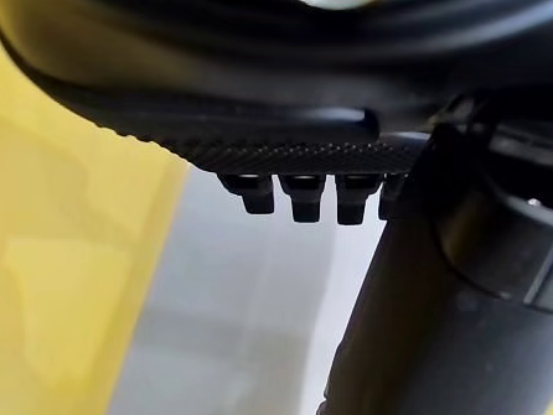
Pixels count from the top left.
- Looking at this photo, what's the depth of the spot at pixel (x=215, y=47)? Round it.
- 0.06 meters
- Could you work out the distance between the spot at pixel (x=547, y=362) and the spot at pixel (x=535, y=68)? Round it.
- 0.04 meters
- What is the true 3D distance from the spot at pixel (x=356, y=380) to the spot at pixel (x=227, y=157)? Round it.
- 0.06 meters
